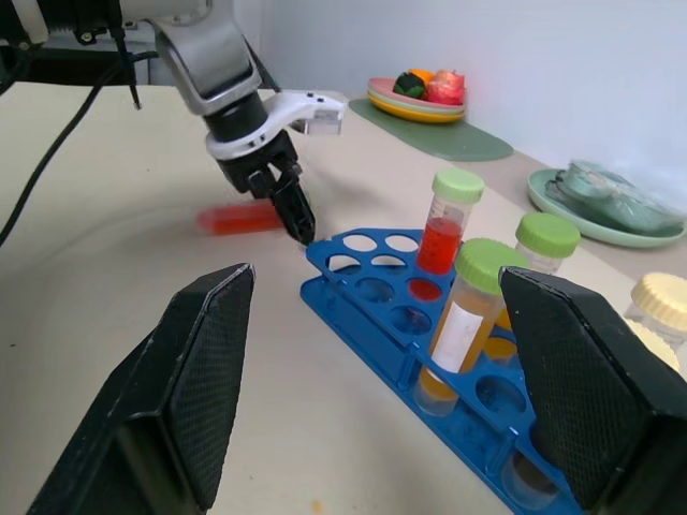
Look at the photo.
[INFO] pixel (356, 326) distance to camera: 30.3 centimeters
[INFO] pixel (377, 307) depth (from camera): 28.9 centimeters
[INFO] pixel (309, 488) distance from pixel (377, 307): 11.8 centimeters
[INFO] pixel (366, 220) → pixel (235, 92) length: 20.8 centimeters
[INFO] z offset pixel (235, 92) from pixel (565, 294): 24.1 centimeters
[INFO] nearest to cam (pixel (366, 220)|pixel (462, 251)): pixel (462, 251)
